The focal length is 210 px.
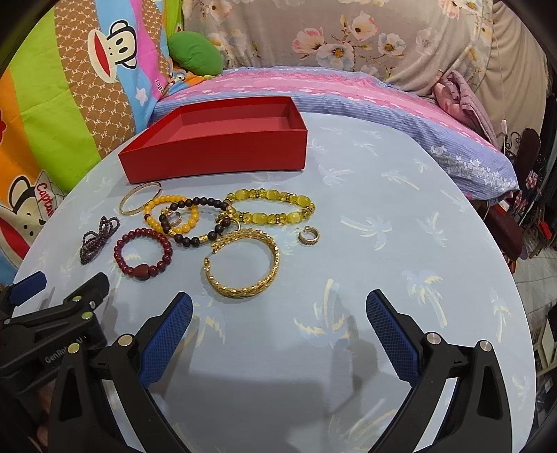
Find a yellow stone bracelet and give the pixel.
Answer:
(272,207)

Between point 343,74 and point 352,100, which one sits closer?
point 352,100

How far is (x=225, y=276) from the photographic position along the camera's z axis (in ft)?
0.506

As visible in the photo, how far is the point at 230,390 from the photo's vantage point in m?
0.099

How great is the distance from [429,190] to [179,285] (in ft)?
1.005

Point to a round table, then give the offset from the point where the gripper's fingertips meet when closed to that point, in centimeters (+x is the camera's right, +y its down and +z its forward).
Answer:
(400,216), offset (12.4, -5.5, 6.8)

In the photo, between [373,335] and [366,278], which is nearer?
[373,335]

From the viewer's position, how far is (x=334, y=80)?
78.1 centimetres

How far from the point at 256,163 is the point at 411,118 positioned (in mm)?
477

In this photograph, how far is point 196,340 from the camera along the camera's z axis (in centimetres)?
12.0

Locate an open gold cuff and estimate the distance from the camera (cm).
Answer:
(244, 267), 16.0 cm

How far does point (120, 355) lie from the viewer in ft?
0.172

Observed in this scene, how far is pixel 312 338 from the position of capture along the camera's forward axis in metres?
0.123

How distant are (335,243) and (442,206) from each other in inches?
6.57

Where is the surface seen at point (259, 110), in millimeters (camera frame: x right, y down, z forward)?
(-41, -256, 394)

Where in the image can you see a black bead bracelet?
[195, 223]

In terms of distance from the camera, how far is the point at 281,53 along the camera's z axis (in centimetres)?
90.8

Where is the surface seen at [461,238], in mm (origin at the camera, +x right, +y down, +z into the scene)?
(201, 4, 177)

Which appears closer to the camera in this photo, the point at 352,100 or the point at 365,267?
the point at 365,267

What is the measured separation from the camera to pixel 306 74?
85.1 centimetres

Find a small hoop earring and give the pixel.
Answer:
[308,236]

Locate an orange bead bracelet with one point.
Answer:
(172, 214)

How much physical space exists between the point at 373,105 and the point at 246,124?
342 mm
